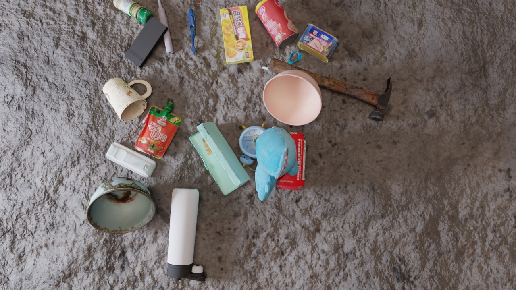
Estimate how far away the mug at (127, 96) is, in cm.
98.8
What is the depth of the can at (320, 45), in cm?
98.5
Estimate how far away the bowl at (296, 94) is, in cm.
94.6
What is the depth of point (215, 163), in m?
0.929
